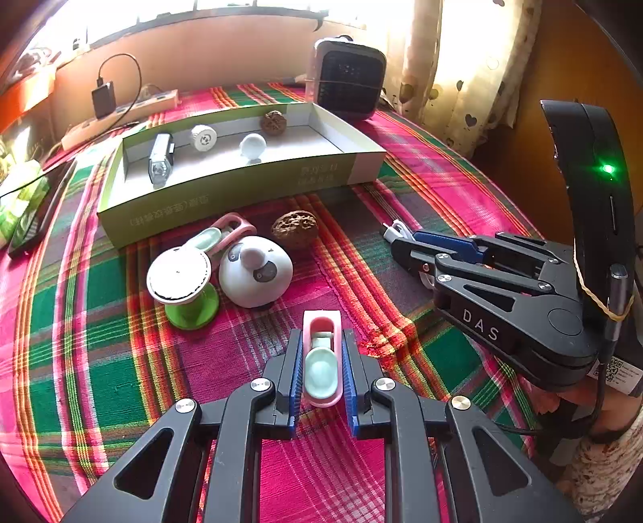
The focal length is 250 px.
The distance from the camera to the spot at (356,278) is 158 millimetres.
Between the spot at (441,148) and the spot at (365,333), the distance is 379 millimetres.
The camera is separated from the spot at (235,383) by 109 millimetres.
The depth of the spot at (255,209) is 180 millimetres.
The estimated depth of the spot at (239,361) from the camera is 116 millimetres.
